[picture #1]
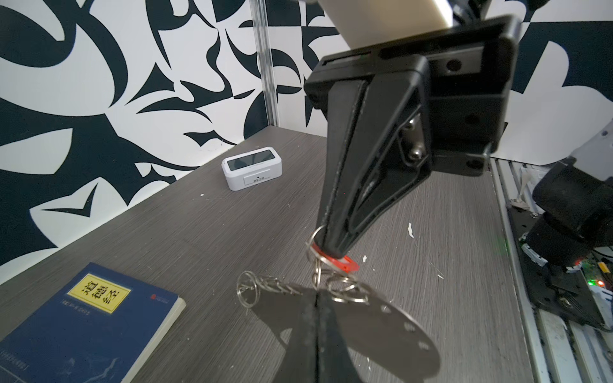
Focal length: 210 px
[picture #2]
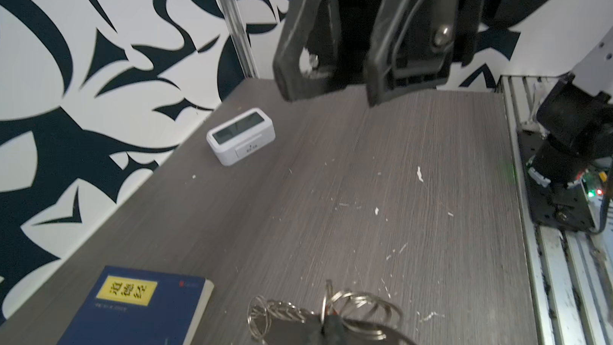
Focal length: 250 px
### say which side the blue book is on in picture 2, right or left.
left

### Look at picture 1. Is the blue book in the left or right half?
left

